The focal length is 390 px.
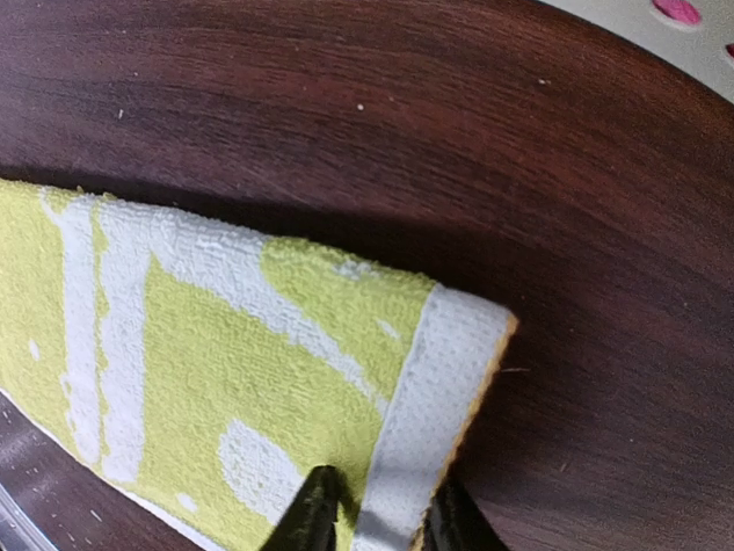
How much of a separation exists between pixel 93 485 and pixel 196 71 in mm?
204

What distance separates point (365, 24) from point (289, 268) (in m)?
0.06

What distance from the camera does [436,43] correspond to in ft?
0.23

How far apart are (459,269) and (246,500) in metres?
0.10

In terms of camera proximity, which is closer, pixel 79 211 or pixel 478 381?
pixel 478 381

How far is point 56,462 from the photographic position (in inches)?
6.49

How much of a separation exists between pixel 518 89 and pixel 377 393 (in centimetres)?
6.9

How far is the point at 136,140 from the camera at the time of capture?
0.317 ft

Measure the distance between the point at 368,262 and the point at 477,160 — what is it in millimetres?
30

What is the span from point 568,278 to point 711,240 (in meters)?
0.04

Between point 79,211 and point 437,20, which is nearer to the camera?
point 437,20

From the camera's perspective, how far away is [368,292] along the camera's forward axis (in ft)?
0.26

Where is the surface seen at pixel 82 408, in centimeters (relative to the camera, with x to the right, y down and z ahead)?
(-11.5, 5.4, 12.5)

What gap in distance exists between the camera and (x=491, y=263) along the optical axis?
77 millimetres

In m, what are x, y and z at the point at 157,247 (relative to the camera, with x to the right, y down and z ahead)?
(-0.054, -0.007, 0.091)

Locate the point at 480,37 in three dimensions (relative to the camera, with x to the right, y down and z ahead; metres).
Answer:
(0.023, -0.048, 0.068)

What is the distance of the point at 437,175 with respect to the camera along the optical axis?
7.7cm

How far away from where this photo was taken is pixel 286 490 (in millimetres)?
99

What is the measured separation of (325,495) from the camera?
7.9cm

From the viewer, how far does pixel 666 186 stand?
0.207 ft
